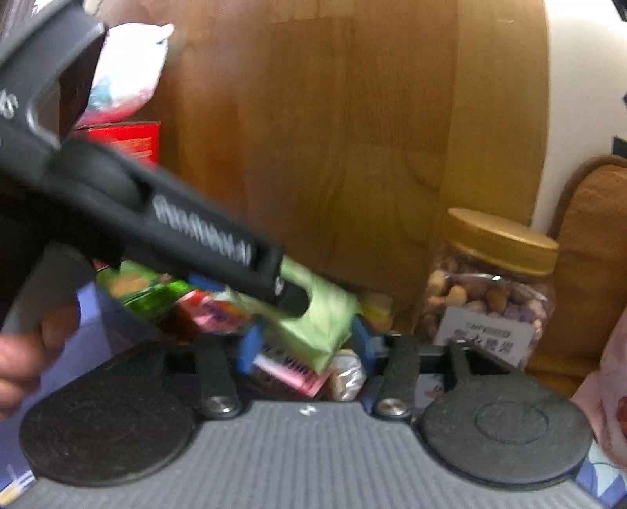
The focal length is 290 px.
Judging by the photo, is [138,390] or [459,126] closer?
[138,390]

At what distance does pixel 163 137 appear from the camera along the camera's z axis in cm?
33.7

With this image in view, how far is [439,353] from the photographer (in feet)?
0.28

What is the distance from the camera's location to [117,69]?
8.99 inches

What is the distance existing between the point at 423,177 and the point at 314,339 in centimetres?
15.3

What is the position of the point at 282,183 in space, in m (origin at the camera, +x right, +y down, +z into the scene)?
(-0.025, -0.069, 0.273)

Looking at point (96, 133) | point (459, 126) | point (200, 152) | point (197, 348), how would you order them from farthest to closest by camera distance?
point (200, 152)
point (96, 133)
point (459, 126)
point (197, 348)

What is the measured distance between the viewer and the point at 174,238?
0.227ft

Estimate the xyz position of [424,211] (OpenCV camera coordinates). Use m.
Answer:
(0.092, -0.035, 0.218)

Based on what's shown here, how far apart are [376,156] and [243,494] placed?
23.1 centimetres

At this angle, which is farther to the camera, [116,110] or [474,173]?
[116,110]

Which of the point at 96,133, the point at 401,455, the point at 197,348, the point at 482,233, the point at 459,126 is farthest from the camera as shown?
the point at 96,133

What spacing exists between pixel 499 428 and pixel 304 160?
248mm

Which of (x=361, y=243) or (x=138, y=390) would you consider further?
(x=361, y=243)

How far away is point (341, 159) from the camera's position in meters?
0.24

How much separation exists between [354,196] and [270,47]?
0.569 feet

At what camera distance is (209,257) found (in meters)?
0.08

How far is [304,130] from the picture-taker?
24.5 centimetres

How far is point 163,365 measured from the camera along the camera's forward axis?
0.226 feet

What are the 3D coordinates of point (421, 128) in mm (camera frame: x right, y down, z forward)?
(86, -97, 197)

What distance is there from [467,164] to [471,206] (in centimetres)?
3.3

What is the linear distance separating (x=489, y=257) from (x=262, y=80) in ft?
0.83

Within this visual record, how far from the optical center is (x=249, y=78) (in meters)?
0.26
